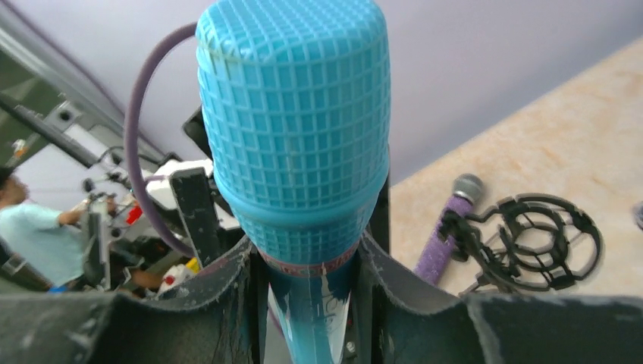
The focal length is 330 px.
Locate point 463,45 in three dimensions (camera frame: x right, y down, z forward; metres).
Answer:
(0.280, -0.274, 0.641)

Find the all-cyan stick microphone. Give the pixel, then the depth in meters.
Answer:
(291, 136), 0.065 meters

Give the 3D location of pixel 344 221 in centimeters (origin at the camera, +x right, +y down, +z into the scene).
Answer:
(0.6, 0.9, 8.1)

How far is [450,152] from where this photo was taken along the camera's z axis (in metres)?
0.72

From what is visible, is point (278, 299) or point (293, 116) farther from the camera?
point (278, 299)

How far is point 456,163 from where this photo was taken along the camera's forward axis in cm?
69.1

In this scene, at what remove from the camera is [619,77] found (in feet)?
1.85

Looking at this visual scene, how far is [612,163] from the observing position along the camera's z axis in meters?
0.47

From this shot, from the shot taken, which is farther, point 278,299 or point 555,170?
point 555,170

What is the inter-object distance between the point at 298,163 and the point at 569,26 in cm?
79.3

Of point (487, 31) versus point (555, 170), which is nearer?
point (555, 170)

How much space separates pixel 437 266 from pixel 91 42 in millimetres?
762

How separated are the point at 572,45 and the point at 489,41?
16.8 centimetres

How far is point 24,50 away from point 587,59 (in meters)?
1.10

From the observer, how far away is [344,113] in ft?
0.21

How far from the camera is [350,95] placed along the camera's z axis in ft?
0.21

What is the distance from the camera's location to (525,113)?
2.132 feet

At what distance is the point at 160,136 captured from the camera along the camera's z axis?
0.75 metres
